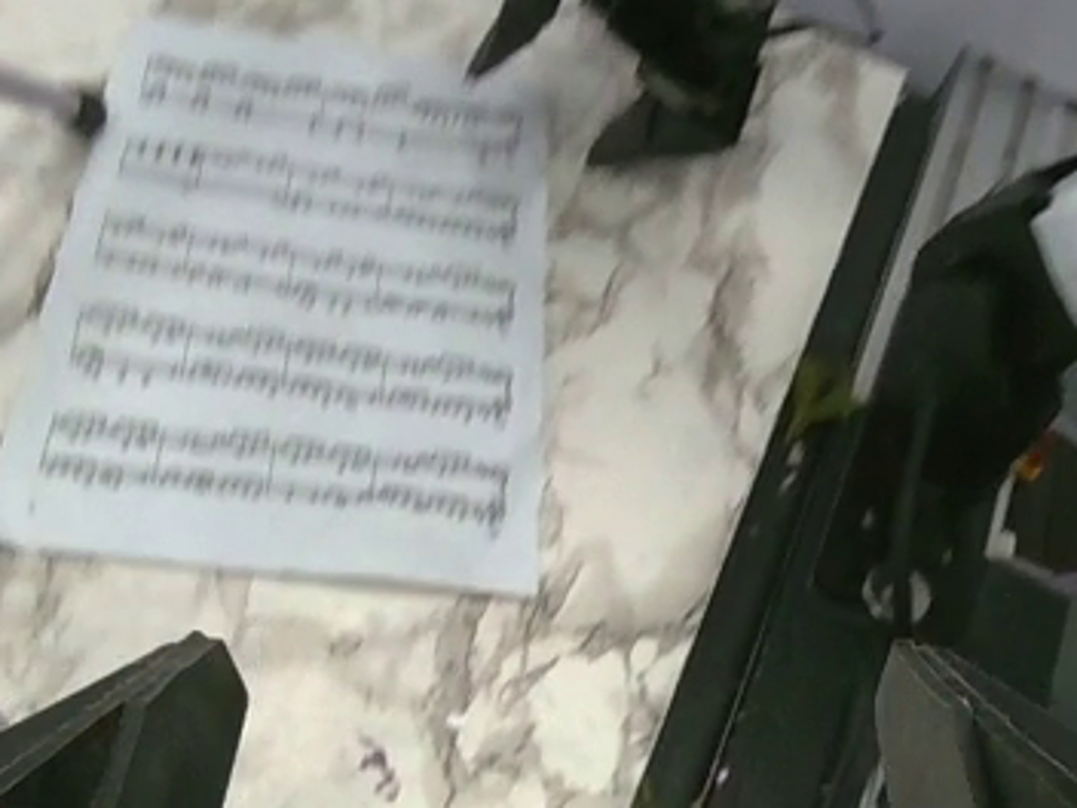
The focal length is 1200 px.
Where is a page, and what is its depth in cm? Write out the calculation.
Location: (289, 371)
Opposite edges: (54, 280), (541, 327)
Apparent span = √((541 - 54)² + (327 - 280)²) = 489 px
True span ≈ 20.8 cm
Depth = focal length × true span / apparent span = 1200 × 20.8 / 489 = 51.0 cm
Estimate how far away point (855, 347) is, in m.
0.60
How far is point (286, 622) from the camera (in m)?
0.45
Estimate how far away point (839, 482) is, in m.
0.55
